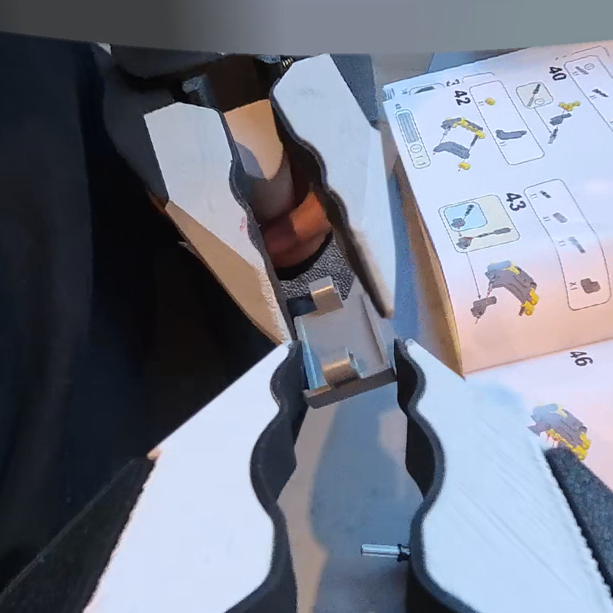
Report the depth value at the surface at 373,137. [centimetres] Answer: 18.1 cm
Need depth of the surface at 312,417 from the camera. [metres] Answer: 0.246 m
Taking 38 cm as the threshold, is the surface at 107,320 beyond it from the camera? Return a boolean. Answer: false
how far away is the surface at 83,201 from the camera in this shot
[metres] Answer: 0.236 m
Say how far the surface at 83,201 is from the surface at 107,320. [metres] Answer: 0.049 m
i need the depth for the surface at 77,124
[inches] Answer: 9.8 in
